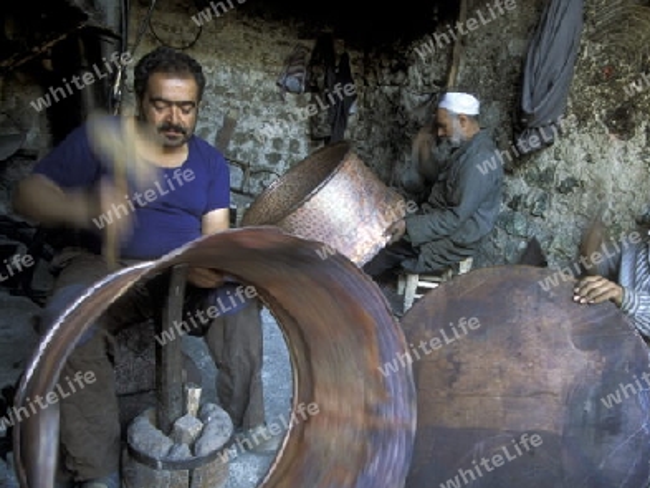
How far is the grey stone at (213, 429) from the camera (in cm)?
205.3
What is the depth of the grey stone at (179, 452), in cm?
194.5
